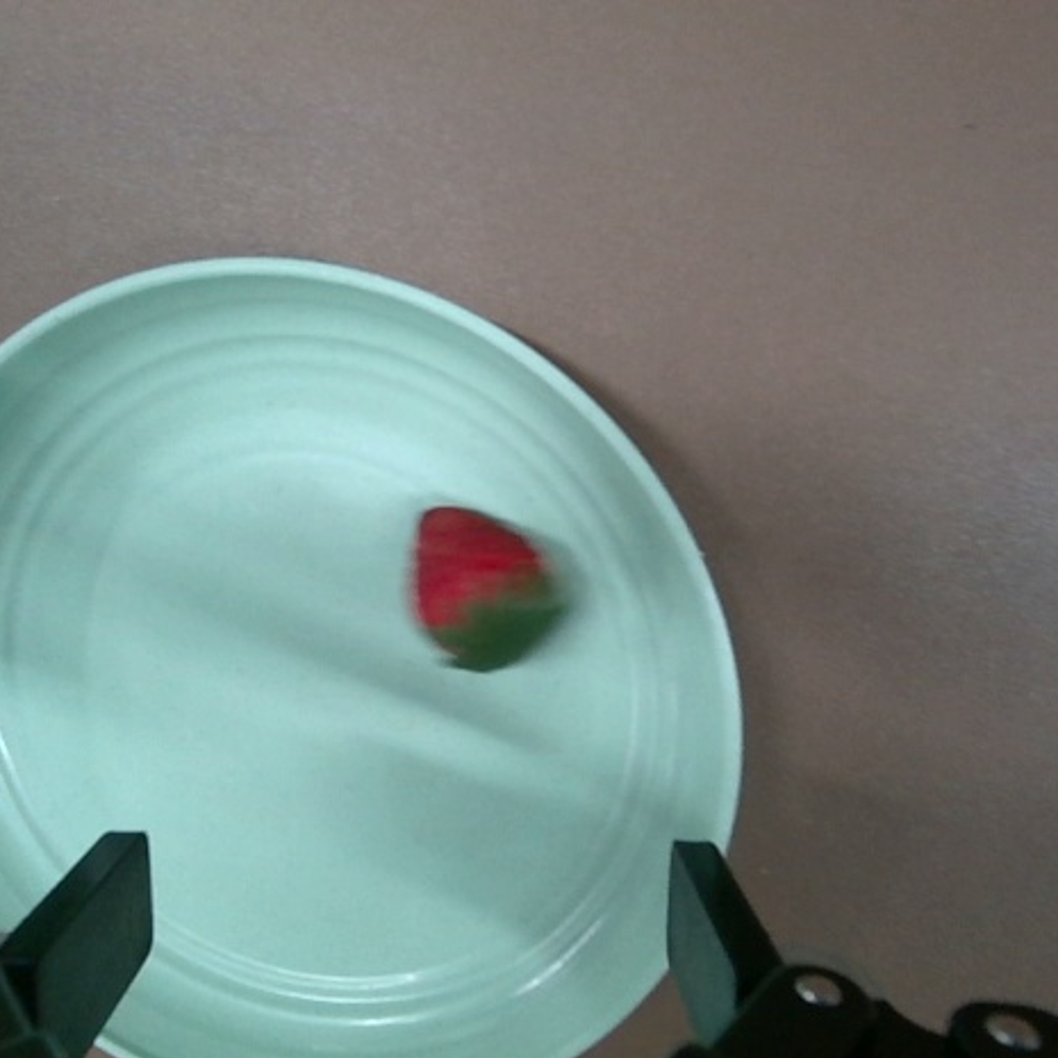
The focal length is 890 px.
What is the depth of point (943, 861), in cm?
20.1
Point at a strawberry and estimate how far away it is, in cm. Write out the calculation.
Position in the image: (488, 601)
Endpoints: (424, 512), (527, 651)
Size in the image = sqrt((527 - 424)^2 + (651 - 512)^2) = 173 px
Physical size: about 3.6 cm
Distance from the camera = focal length * physical size / size in the image = 890 * 3.6 / 173 = 18.5 cm
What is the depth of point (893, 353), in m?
0.18
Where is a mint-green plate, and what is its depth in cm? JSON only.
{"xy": [137, 624], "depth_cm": 21.6}
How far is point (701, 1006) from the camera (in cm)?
12.8
